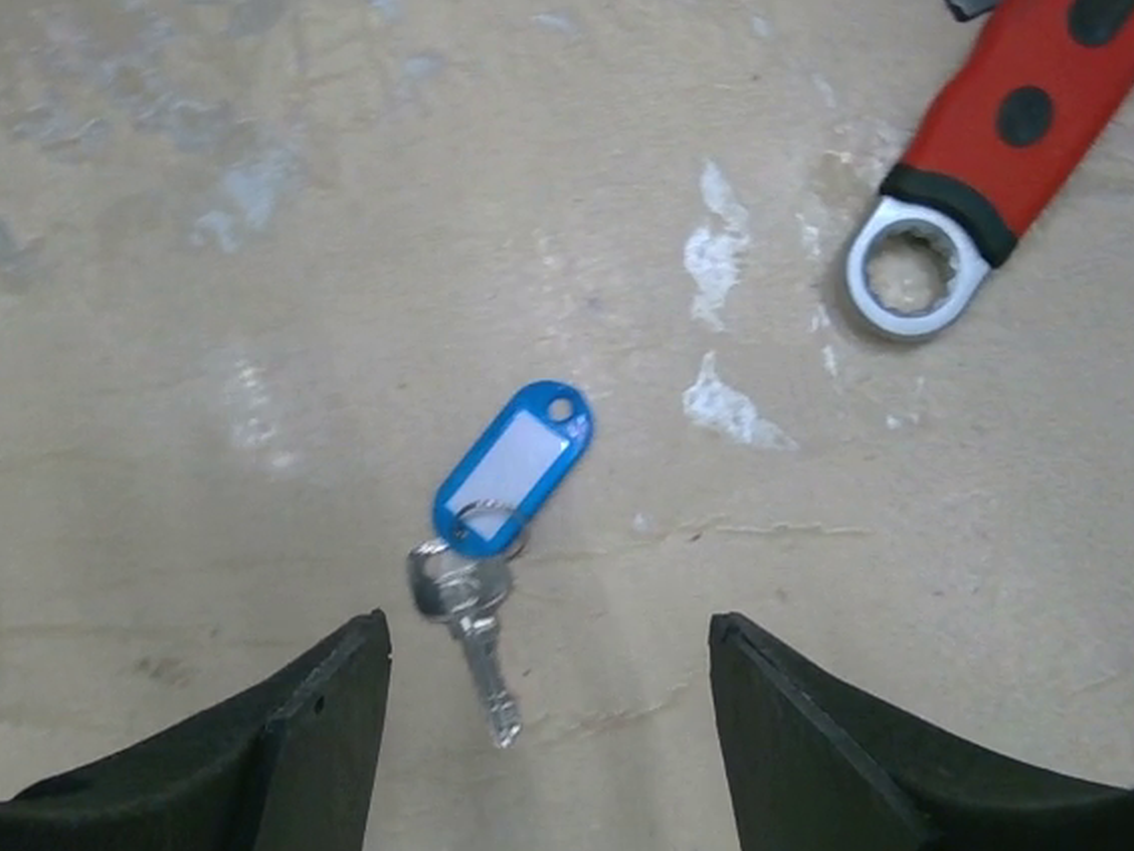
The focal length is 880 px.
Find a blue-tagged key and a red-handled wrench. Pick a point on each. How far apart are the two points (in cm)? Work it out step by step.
Blue-tagged key: at (499, 483), depth ≈ 21.1 cm
Red-handled wrench: at (1080, 25), depth ≈ 19.4 cm
Difference in the image plane ≈ 16.8 cm
Depth difference = 21.1 - 19.4 = 1.7 cm
Distance = √(difference in the image plane² + depth difference²) = √(16.8² + 1.7²) = 16.9 cm
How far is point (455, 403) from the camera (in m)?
0.219
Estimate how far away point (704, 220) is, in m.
0.216
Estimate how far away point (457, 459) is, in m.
0.218
